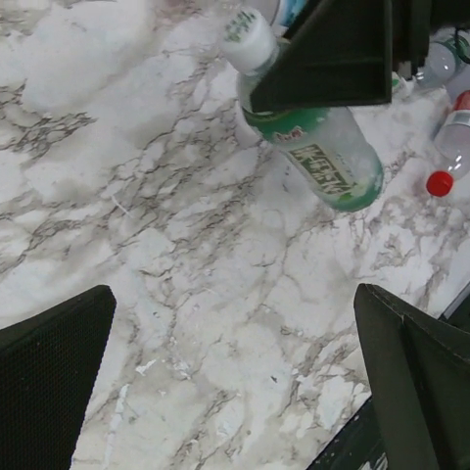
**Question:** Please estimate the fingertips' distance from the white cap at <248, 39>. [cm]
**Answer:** Approximately 15.3 centimetres.

